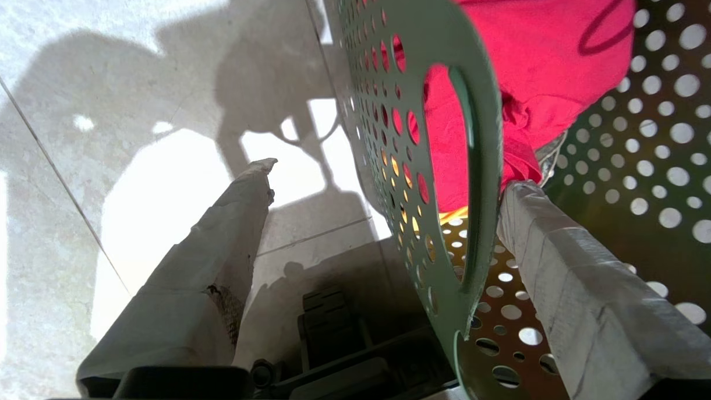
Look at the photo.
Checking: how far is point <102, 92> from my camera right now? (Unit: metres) The depth is 0.43 m.
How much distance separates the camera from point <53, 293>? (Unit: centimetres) Roughly 48 cm.
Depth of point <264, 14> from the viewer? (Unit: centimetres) 46 cm, roughly.
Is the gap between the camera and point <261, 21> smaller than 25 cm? No.
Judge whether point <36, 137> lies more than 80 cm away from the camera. No.
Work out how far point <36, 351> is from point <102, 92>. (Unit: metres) The distance is about 0.36 m.
